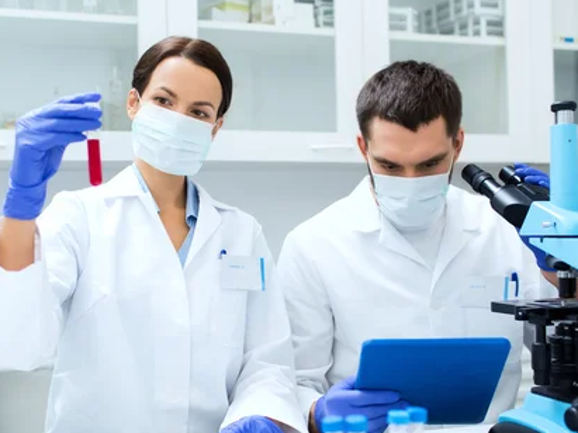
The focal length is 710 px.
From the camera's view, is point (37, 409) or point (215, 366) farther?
point (37, 409)

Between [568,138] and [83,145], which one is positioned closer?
[568,138]

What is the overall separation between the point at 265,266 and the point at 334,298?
0.66 ft

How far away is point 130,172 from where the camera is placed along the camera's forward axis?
1417mm

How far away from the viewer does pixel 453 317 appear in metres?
1.52

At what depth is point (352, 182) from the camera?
2603 millimetres

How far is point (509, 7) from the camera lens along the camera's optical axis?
2440mm

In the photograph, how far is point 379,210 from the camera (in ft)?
5.17

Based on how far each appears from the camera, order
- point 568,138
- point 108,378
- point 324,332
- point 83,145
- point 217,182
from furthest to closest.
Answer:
point 217,182 > point 83,145 > point 324,332 > point 108,378 > point 568,138

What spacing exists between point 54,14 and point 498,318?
4.76ft

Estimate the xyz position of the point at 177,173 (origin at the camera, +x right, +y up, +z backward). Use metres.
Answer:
(-0.21, 0.08, -1.36)

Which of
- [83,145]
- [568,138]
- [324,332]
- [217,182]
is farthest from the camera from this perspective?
[217,182]

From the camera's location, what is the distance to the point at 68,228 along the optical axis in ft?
4.15

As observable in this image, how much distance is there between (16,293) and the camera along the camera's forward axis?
102 centimetres

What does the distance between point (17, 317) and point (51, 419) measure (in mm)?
359

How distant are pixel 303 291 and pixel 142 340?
1.26 ft

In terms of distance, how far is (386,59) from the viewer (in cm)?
228

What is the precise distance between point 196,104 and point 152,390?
1.75 ft

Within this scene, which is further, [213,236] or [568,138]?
[213,236]

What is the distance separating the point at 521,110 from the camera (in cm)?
244

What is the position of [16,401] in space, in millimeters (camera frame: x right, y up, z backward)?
(-822, -558, -2097)

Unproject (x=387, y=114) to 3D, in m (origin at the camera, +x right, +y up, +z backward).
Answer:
(0.19, 0.20, -1.40)

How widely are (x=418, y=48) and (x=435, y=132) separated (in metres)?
1.06
